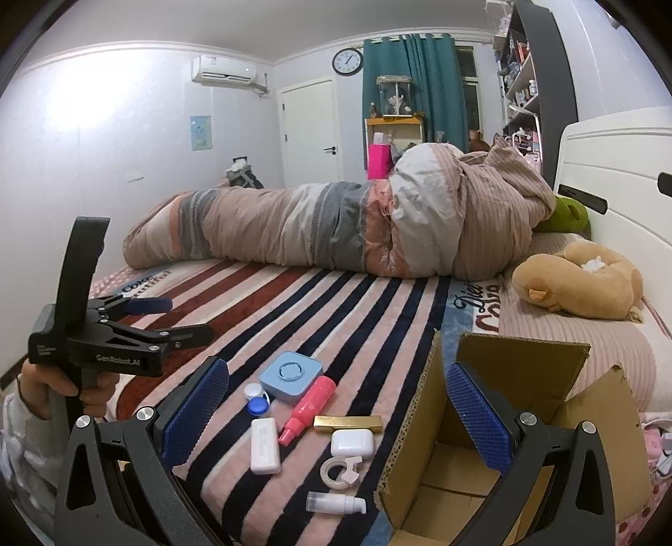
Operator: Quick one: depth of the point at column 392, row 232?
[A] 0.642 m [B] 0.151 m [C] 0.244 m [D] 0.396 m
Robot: A
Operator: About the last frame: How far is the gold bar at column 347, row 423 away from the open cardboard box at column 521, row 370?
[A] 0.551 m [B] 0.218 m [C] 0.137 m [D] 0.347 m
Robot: B
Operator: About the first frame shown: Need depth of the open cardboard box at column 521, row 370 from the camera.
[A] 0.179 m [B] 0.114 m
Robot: A
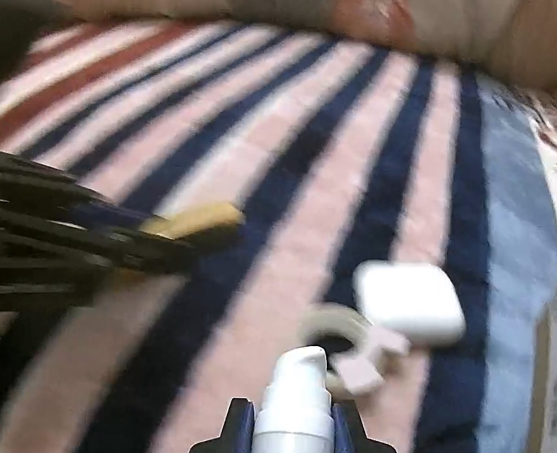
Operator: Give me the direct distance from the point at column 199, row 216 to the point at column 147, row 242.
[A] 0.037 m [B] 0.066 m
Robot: A
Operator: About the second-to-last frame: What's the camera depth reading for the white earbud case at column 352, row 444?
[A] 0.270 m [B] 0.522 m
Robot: A
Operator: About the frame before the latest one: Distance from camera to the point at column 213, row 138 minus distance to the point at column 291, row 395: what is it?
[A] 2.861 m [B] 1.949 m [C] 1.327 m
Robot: B
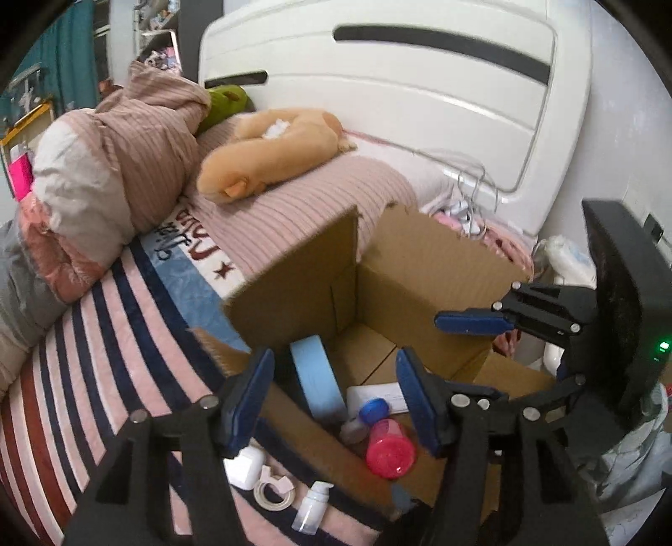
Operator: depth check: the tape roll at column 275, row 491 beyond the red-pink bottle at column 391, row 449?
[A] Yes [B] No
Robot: A
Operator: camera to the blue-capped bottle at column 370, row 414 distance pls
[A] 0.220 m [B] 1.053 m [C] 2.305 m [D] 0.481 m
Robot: A
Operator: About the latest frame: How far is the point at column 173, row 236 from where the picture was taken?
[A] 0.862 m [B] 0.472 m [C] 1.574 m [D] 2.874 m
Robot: B
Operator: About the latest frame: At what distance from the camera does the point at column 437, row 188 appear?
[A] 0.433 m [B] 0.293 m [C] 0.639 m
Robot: A
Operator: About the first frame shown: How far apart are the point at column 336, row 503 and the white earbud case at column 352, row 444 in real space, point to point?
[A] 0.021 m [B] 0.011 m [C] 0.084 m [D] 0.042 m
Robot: C
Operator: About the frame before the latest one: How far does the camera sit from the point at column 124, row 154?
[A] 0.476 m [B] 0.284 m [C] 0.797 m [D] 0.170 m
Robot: B
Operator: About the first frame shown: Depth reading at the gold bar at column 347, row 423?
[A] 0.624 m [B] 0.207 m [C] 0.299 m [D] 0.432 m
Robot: C
